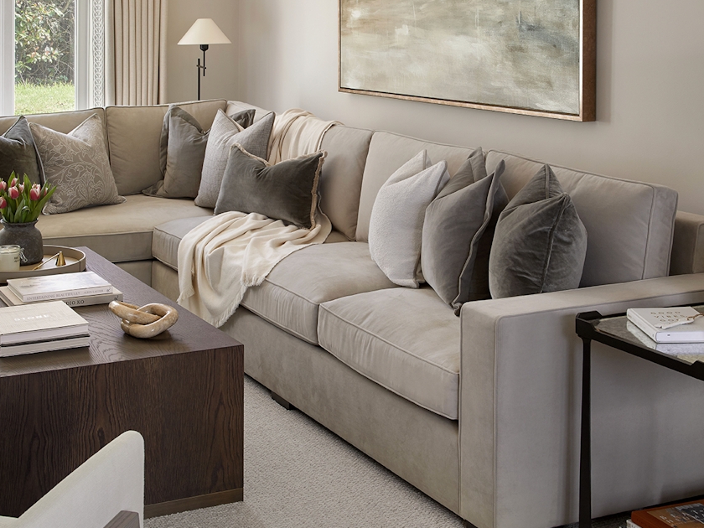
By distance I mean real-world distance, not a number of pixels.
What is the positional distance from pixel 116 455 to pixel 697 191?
208cm

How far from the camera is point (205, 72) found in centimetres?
625

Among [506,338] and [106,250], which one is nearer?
[506,338]

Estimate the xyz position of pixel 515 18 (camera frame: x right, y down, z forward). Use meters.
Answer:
(0.62, -0.93, 3.69)

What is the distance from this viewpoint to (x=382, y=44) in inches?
182

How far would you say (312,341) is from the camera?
10.6 feet

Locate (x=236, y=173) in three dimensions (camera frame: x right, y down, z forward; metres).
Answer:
(-0.52, -0.41, 4.40)

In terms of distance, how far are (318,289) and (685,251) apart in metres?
1.17

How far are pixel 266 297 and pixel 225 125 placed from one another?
1569 mm

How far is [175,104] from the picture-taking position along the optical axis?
5.23m

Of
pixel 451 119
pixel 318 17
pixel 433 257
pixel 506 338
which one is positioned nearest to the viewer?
pixel 506 338

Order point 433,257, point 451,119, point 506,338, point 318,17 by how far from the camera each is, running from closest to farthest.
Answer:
1. point 506,338
2. point 433,257
3. point 451,119
4. point 318,17

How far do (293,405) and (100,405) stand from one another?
105 centimetres

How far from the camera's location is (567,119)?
347cm

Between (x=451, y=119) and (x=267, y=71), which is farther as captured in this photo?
(x=267, y=71)

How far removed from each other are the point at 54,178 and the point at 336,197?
4.62ft

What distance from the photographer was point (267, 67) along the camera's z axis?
5.94 m

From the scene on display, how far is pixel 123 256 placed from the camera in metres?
4.41

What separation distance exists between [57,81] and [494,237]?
3883 mm

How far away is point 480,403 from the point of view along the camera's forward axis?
94.4 inches

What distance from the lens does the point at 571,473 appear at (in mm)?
2498

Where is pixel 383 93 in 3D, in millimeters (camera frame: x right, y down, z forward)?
(151, -817, 4642)

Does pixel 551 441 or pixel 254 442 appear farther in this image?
pixel 254 442
